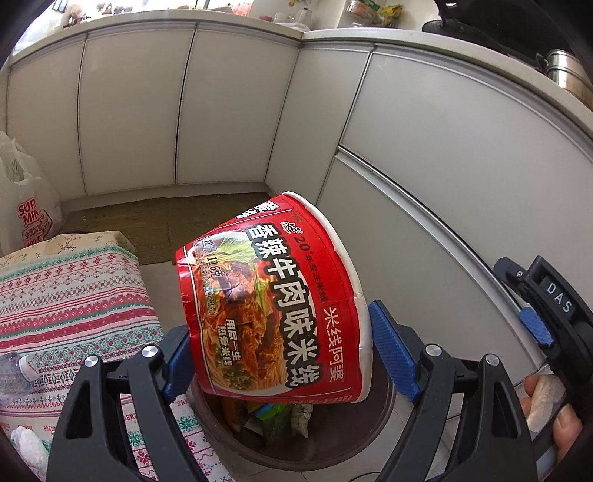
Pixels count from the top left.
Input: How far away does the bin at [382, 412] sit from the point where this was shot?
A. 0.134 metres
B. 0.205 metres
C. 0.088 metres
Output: B. 0.205 metres
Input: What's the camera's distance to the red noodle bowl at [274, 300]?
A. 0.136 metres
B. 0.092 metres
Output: B. 0.092 metres
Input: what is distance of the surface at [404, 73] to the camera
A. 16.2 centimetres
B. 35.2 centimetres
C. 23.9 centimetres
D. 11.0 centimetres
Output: B. 35.2 centimetres
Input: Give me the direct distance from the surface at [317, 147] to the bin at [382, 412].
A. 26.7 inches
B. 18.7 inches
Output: A. 26.7 inches
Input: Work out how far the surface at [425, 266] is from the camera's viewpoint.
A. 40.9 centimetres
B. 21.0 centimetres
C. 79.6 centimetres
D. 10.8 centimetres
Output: A. 40.9 centimetres
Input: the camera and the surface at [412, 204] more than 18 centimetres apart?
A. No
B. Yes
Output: B. Yes
